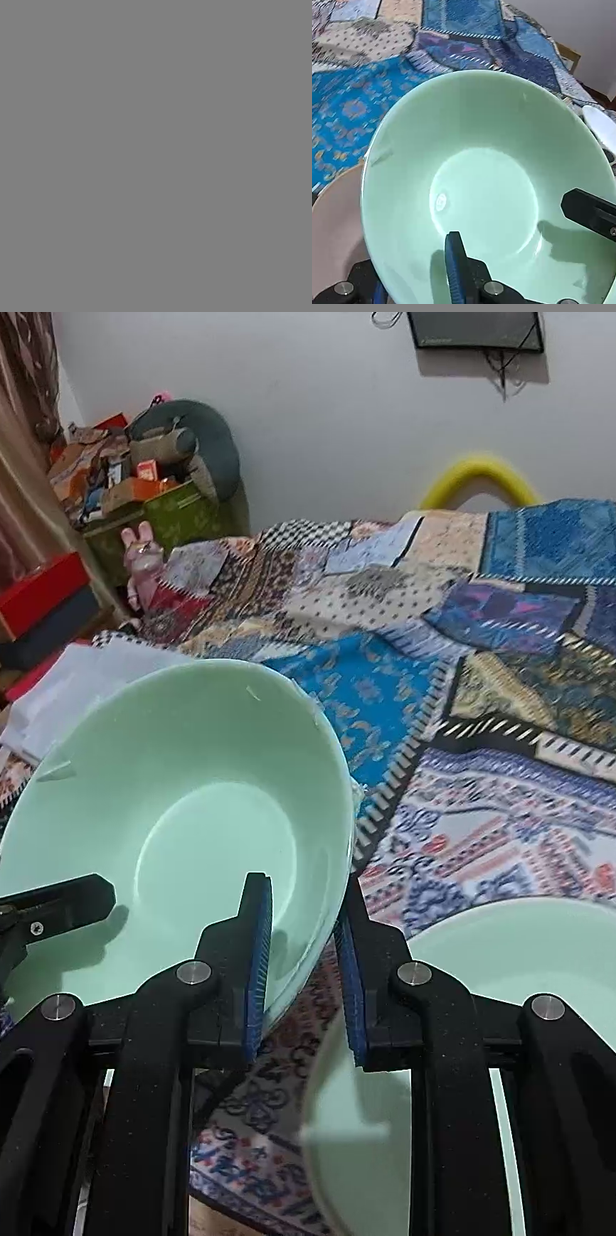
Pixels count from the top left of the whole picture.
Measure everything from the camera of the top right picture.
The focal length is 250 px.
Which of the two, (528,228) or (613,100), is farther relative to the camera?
(613,100)

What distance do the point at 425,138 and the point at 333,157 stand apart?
0.146m

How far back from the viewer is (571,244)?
146mm

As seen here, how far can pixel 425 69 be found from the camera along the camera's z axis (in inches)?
16.05

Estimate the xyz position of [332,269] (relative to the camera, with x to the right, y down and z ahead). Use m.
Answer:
(-0.086, 0.078, 0.138)

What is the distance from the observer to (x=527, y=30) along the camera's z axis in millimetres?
761

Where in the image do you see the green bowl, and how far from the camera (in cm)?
(486,198), 15.7 cm

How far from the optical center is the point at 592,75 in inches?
81.41

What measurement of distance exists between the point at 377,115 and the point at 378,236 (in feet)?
0.753

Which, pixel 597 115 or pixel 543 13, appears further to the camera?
pixel 543 13

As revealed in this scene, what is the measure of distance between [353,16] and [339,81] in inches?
14.32

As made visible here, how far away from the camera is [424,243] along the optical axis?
125 mm

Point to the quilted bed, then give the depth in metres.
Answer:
(346, 109), 0.282 metres

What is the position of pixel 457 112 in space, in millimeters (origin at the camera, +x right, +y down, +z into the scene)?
(-4, -23, 147)

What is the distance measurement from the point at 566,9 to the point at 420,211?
6.370 feet

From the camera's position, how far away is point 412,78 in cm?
37.9

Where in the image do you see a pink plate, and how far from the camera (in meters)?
[333, 236], 0.152 meters

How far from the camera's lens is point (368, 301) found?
0.067m

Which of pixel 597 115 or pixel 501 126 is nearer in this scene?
pixel 501 126

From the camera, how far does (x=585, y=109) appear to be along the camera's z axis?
1.458 ft
